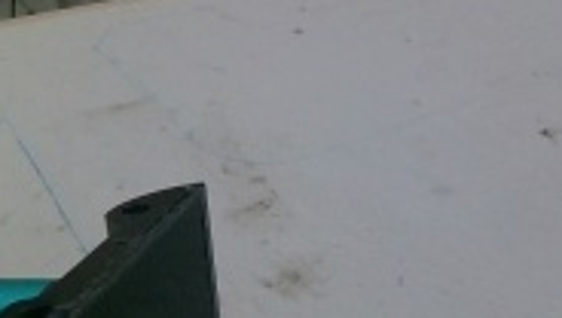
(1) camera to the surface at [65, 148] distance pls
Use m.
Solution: 0.271m.
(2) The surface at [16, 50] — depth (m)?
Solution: 0.358m.
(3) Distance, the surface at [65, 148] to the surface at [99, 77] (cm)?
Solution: 6.3cm.
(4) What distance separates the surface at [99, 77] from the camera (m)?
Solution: 0.324m.
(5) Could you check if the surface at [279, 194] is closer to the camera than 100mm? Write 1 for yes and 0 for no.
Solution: 0
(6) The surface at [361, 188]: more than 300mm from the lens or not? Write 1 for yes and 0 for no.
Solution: 0
